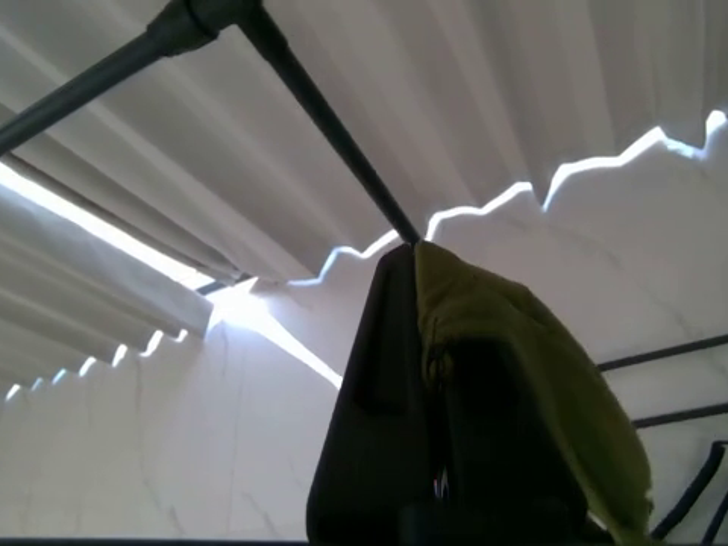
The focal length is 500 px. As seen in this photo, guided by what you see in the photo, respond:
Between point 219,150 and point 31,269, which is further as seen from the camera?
point 31,269

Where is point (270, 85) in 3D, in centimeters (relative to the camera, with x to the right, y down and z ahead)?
(-21.4, -43.5, 114.6)

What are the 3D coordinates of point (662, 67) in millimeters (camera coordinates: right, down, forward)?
(707, -488, 1143)

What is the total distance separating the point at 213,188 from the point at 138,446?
101.5 centimetres

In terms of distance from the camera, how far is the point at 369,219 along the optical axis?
61.51 inches

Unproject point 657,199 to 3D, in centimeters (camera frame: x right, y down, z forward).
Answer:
(77.4, -19.4, 127.3)

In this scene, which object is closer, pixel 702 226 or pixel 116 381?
pixel 702 226

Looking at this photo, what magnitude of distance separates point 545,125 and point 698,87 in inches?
13.76

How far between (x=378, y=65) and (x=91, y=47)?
612 mm

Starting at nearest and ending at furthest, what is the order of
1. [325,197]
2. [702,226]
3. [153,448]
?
[702,226] < [325,197] < [153,448]

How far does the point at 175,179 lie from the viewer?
1331 mm

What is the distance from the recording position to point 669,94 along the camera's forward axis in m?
1.20

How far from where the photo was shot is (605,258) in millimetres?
1269

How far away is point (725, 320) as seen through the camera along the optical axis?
1071 millimetres

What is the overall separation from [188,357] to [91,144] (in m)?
0.89

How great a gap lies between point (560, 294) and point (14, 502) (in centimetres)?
218.1

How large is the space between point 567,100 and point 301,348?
106.1 cm

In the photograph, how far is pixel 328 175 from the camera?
4.597ft

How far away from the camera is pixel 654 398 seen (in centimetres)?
106.8

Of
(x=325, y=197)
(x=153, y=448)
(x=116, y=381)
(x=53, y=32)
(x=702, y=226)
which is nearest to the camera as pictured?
(x=53, y=32)

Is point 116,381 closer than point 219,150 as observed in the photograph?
No

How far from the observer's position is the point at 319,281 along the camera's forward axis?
1.71m

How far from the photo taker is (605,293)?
1.23 meters
